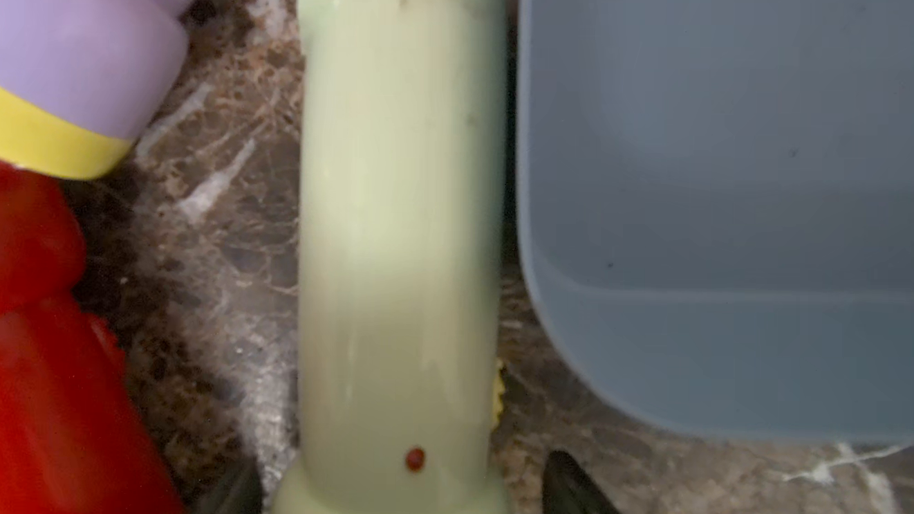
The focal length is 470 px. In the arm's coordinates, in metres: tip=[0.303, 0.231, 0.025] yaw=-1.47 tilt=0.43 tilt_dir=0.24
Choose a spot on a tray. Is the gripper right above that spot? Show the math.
Tray: at (778, 90)
Spot straight below the gripper: (405, 442)
Error right in the picture ≈ 0.079 m
Error up in the picture ≈ 0.075 m
Picture right, in the arm's axes = (cos(yaw), sin(yaw)) = (cos(-1.47), sin(-1.47)) = (0.101, -0.995)
Picture up, in the arm's axes = (-sin(yaw), cos(yaw)) = (0.995, 0.101)
Move = error right * picture right + error up * picture up = 0.079 * (0.101, -0.995) + 0.075 * (0.995, 0.101) = (0.083, -0.071) m
New position = tip + move = (0.303, 0.231) + (0.083, -0.071) = (0.386, 0.160) m
Length of the move = sqrt(0.083^2 + (-0.071)^2) = 0.109 m
Lined up (within 0.02 m)? 0.109 >= 0.02, so no
